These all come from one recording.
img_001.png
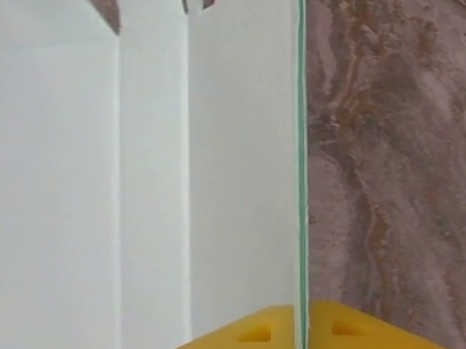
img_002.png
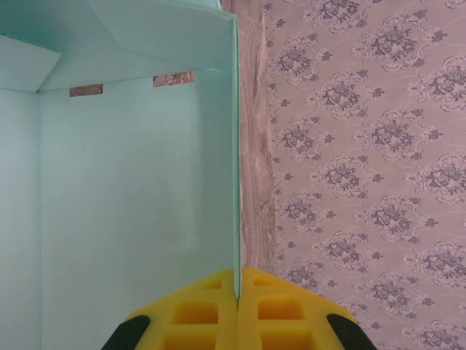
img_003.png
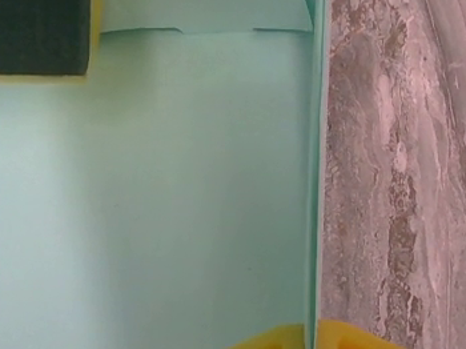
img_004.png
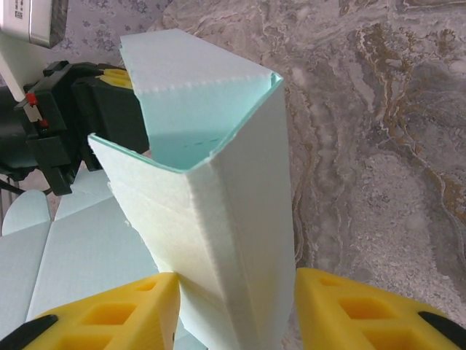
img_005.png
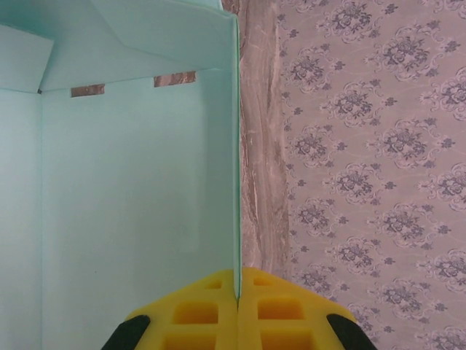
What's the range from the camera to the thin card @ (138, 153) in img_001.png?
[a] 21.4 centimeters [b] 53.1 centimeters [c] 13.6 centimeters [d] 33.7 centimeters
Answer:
a
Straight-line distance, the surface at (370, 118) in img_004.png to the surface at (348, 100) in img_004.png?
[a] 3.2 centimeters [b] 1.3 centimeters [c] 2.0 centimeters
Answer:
a
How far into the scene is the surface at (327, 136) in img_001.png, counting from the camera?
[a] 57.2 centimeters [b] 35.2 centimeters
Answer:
b
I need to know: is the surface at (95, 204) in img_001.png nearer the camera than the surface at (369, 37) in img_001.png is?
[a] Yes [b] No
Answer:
a
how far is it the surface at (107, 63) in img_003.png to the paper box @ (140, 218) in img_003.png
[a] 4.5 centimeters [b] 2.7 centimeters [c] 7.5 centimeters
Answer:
a
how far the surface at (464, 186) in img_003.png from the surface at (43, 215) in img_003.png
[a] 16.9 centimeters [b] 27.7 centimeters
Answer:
b
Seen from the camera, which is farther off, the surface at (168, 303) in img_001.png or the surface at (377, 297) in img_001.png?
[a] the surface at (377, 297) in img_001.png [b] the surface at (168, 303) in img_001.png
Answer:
a
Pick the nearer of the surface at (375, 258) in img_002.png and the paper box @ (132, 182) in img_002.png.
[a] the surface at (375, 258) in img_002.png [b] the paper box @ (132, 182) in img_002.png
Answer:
b
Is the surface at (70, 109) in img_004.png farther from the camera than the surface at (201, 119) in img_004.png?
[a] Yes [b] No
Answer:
a
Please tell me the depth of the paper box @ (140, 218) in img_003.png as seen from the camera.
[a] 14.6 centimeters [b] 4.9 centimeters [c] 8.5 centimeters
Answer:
a
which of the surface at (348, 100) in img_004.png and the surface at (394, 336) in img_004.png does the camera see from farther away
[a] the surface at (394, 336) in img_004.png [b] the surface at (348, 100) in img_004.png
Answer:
b
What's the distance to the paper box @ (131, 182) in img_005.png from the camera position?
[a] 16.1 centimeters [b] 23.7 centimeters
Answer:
a
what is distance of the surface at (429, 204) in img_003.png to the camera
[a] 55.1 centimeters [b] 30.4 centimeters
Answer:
b
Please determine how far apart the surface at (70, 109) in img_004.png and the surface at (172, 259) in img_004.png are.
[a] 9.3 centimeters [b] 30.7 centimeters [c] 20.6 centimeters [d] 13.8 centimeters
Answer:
d
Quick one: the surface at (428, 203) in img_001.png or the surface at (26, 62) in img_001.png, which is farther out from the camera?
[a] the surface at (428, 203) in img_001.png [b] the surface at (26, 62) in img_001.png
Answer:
a
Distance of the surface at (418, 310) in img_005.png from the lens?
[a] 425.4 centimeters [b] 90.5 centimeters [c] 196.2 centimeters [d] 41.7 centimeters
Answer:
d
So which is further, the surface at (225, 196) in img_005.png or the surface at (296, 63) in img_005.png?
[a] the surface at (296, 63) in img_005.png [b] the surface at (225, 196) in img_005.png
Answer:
a
